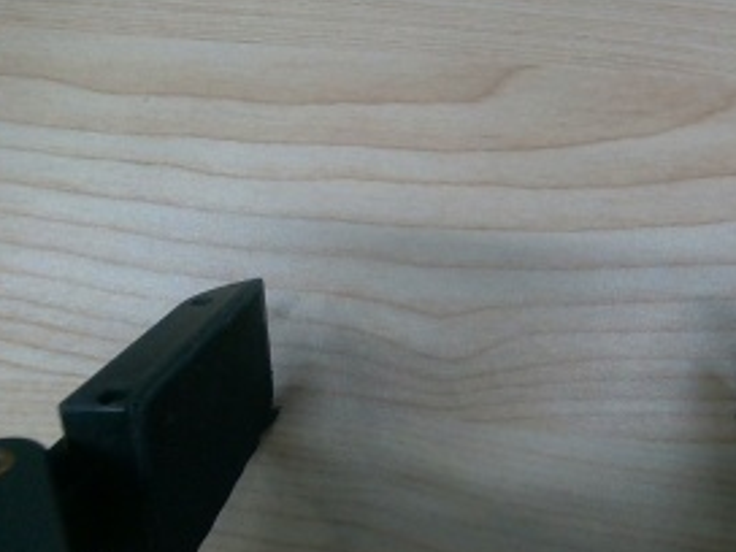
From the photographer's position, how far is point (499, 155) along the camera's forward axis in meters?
0.125

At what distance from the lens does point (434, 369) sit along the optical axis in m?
0.104

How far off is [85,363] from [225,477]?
47mm

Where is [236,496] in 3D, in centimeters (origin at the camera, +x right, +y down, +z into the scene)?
(-2.1, 3.6, 9.8)

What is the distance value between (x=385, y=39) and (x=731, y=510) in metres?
0.125

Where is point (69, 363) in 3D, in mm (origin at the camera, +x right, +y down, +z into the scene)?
(-53, 16, 113)

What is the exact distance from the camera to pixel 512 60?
0.138 meters

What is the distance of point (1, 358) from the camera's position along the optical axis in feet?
0.379

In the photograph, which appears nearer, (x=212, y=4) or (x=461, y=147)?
(x=461, y=147)

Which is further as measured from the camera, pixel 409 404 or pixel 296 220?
pixel 296 220

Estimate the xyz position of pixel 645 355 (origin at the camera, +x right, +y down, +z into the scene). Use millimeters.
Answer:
(50, 14, 100)

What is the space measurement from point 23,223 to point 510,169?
0.331 ft

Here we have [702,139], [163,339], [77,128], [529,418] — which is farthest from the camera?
[77,128]

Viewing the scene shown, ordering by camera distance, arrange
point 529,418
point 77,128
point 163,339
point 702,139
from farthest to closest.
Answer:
1. point 77,128
2. point 702,139
3. point 529,418
4. point 163,339

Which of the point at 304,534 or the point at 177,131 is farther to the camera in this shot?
the point at 177,131

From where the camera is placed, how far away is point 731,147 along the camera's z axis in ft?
0.390

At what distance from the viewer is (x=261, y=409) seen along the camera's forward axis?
0.098m

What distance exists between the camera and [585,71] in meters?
0.134

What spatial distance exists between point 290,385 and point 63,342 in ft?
0.143

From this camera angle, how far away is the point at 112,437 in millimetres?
64

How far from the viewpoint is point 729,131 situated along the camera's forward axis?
0.397 feet

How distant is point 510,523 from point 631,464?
0.074ft
